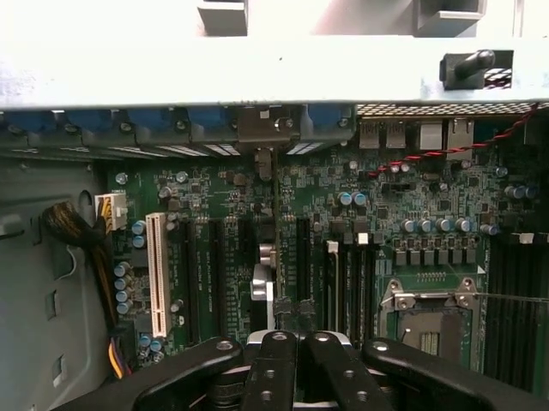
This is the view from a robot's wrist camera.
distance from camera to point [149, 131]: 12.6cm
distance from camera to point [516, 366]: 25.7cm
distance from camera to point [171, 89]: 8.6cm
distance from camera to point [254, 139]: 12.6cm
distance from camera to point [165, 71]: 8.5cm
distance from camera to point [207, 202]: 23.8cm
